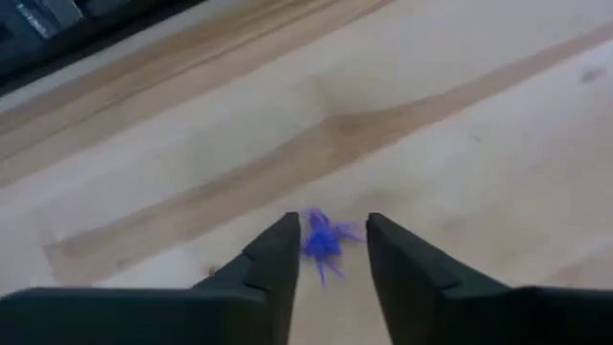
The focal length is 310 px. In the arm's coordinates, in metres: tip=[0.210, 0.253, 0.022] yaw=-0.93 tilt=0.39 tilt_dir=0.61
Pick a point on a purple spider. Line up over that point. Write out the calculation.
Purple spider: pixel (324, 242)
Spot straight below the gripper: (330, 220)
Offset right in the picture ≈ -0.003 m
Offset up in the picture ≈ -0.009 m
Picture right, in the arm's axes = (cos(yaw), sin(yaw)) = (cos(-0.93), sin(-0.93)) = (0.598, -0.802)
Picture up, in the arm's axes = (-sin(yaw), cos(yaw)) = (0.802, 0.598)
Move = offset right × picture right + offset up × picture up = -0.003 × (0.598, -0.802) + (-0.009) × (0.802, 0.598) = (-0.009, -0.003) m
Goal = tip + move = (0.210, 0.253) + (-0.009, -0.003) = (0.201, 0.250) m
Length of the move = √((-0.009)² + (-0.003)²) = 0.009 m
Lined up already (within 0.02 m)? 0.009 < 0.02, so yes
